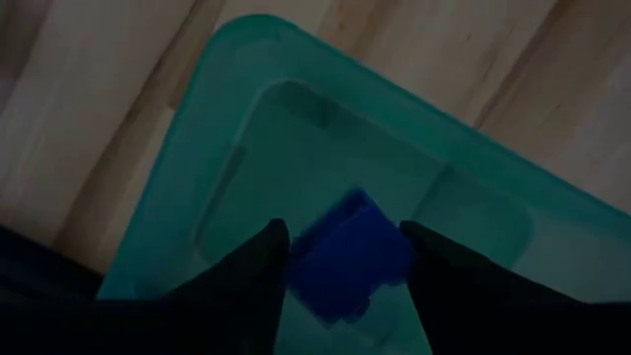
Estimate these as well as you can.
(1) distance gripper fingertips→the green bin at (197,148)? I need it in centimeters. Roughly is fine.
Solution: about 10 cm
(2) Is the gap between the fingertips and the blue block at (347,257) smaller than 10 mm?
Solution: no
